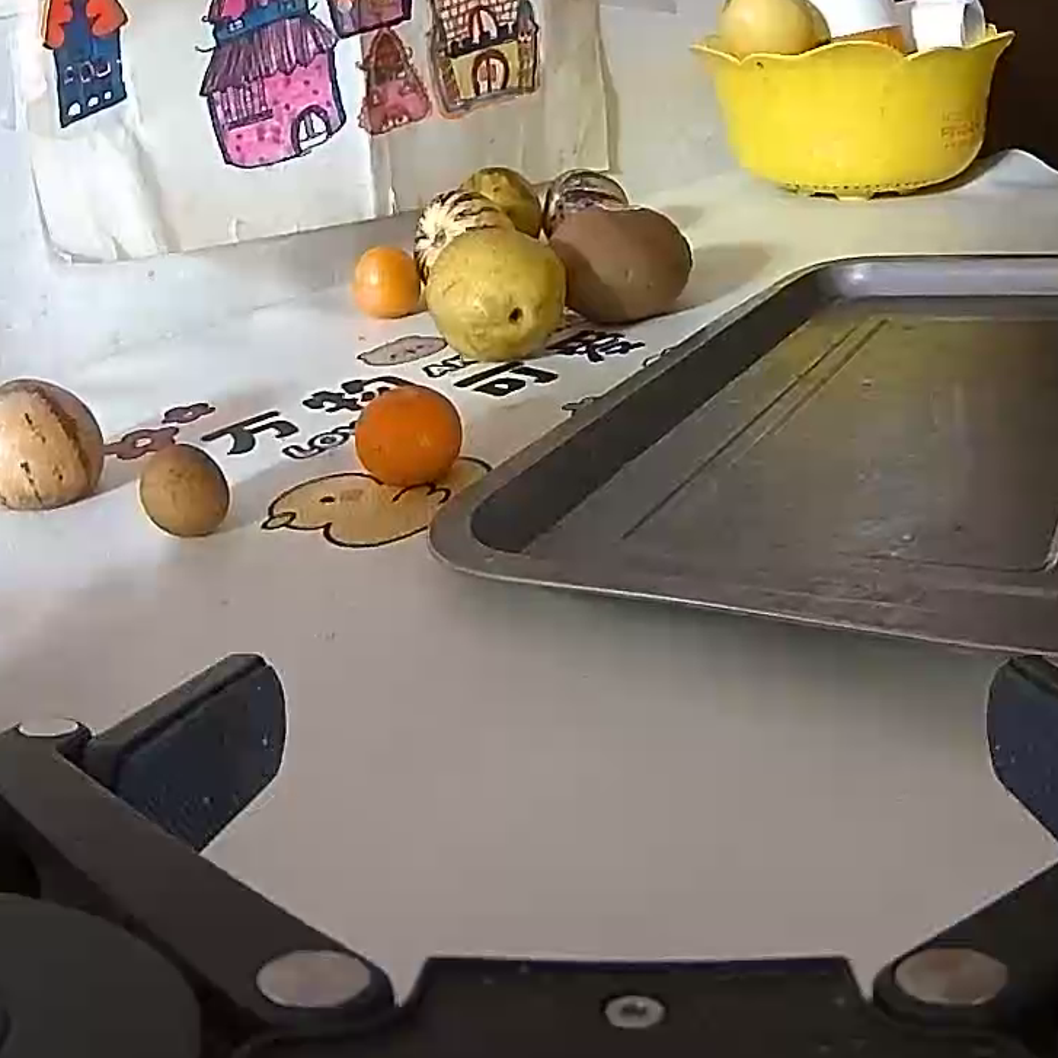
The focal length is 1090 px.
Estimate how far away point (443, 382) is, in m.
0.424
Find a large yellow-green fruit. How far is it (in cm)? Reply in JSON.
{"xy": [496, 284], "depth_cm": 40.7}
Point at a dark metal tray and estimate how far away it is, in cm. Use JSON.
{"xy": [1023, 454], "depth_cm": 30.4}
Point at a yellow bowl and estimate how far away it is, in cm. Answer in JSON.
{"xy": [837, 120], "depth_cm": 62.7}
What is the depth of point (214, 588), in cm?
28.0
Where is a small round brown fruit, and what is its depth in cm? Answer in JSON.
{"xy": [182, 488], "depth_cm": 30.1}
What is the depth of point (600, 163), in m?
0.698
